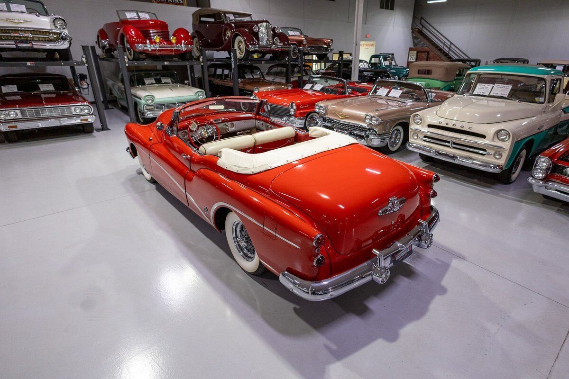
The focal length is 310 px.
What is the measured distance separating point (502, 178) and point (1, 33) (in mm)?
9540

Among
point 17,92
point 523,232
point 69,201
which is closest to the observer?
point 523,232

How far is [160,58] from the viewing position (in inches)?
357

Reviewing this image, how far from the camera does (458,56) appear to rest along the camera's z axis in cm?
1939

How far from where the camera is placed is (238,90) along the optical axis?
914 cm

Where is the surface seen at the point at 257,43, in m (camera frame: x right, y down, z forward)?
(-0.77, -4.18, 8.80)

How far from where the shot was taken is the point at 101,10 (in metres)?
10.1

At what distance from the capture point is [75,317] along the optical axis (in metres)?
2.28

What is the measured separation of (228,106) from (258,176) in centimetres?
172

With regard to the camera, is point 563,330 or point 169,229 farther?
point 169,229

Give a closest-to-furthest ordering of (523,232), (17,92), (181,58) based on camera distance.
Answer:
(523,232)
(17,92)
(181,58)

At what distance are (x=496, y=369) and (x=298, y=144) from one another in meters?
2.17

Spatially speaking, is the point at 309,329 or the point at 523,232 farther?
the point at 523,232

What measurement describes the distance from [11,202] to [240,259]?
3423 mm

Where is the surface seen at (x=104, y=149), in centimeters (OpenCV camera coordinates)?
(-356, -78, 607)

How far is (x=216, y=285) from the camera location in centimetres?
259

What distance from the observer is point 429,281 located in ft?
8.66

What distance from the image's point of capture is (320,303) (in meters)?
2.41

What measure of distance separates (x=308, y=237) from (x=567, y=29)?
20594 mm

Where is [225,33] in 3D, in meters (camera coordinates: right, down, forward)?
(-1.77, -4.68, 9.21)

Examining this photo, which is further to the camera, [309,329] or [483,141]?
[483,141]

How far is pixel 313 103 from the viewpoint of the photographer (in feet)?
22.2

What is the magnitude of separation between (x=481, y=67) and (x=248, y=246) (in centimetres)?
531
